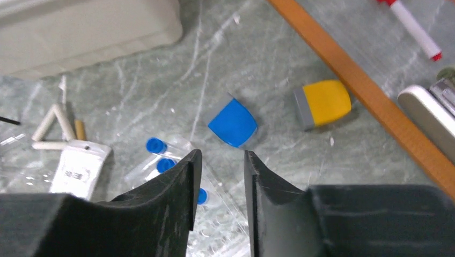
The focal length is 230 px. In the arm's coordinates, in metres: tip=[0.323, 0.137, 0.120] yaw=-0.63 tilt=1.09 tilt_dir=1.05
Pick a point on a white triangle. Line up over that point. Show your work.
White triangle: pixel (56, 112)
Spot straight below the gripper: (247, 164)
Offset right in the image ≈ -0.254 m
Offset up in the image ≈ 0.070 m
Image right, in the arm's axes = (cos(yaw), sin(yaw)) = (cos(-0.63), sin(-0.63)) = (0.808, -0.589)
Image up, in the arm's axes = (-sin(yaw), cos(yaw)) = (0.589, 0.808)
Move = offset right × image right + offset up × image up = -0.254 × (0.808, -0.589) + 0.070 × (0.589, 0.808) = (-0.164, 0.206) m
New position = tip + move = (0.323, 0.137) + (-0.164, 0.206) = (0.159, 0.343) m
Length of the move = √((-0.164)² + 0.206²) = 0.263 m
Lined up before moving (within 0.02 m)? 0.263 ≥ 0.02, so no
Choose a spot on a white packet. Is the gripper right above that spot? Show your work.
White packet: pixel (84, 155)
Spot straight below the gripper: (247, 164)
Offset right in the image ≈ -0.203 m
Offset up in the image ≈ 0.012 m
Image right, in the arm's axes = (cos(yaw), sin(yaw)) = (cos(-0.63), sin(-0.63)) = (0.808, -0.589)
Image up, in the arm's axes = (-sin(yaw), cos(yaw)) = (0.589, 0.808)
Move = offset right × image right + offset up × image up = -0.203 × (0.808, -0.589) + 0.012 × (0.589, 0.808) = (-0.157, 0.129) m
New position = tip + move = (0.323, 0.137) + (-0.157, 0.129) = (0.166, 0.266) m
Length of the move = √((-0.157)² + 0.129²) = 0.203 m
Lined up (within 0.02 m)? 0.203 ≥ 0.02, so no
